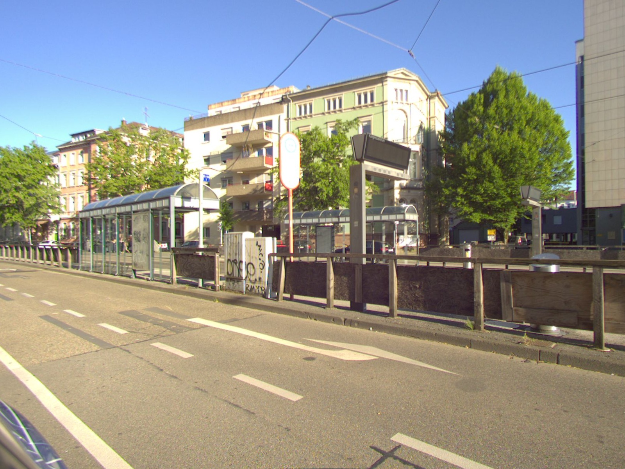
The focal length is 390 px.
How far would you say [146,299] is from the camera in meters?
9.79

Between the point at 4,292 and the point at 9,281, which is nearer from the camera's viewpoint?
the point at 4,292

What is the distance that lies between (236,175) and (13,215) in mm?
37393

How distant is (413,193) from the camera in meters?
34.4

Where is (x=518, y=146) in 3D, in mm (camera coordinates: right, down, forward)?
(14567, -6019, 26833)

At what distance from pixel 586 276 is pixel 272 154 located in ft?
128

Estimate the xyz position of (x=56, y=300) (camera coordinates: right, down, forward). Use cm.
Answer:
(-633, 158, 997)

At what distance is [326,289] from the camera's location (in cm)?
744

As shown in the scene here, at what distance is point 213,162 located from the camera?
151 ft

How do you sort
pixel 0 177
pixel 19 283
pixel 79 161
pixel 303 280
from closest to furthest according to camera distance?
pixel 303 280 < pixel 19 283 < pixel 0 177 < pixel 79 161

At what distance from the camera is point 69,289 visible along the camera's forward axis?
39.9 feet

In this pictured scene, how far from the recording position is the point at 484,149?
2939cm

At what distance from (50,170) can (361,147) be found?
67.1m

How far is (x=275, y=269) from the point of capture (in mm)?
8717

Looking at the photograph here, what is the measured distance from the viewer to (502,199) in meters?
30.2

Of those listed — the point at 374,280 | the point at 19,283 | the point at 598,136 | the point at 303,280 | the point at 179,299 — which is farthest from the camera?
the point at 598,136

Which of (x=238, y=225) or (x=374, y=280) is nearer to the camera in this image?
(x=374, y=280)

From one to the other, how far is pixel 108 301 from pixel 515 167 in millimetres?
27396

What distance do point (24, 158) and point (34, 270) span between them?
49009 millimetres

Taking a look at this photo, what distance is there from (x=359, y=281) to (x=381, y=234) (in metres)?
28.9

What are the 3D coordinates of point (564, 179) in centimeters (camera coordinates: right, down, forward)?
(2205, -463, 3303)

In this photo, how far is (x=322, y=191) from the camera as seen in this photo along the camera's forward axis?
30.1 meters

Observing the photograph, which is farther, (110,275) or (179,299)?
(110,275)
